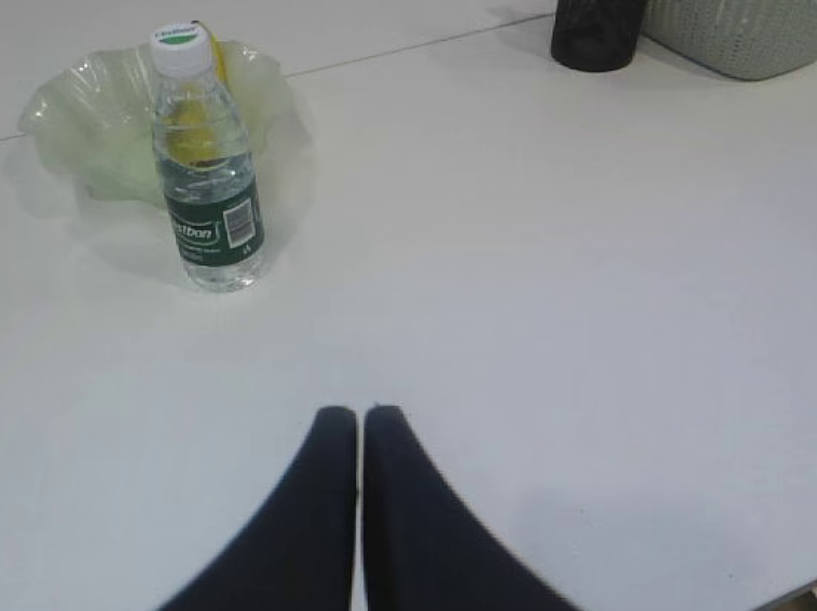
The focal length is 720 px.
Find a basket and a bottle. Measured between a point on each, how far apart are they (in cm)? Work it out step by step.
Basket: at (733, 0), depth ≈ 63.0 cm
Bottle: at (201, 137), depth ≈ 41.4 cm
Difference in the image plane ≈ 44.4 cm
Depth difference = 63.0 − 41.4 = 21.6 cm
Distance = √(difference in the image plane² + depth difference²) = √(44.4² + 21.6²) = 49.4 cm
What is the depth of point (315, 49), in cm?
75.8
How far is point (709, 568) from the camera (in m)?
0.354
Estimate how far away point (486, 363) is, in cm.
44.9
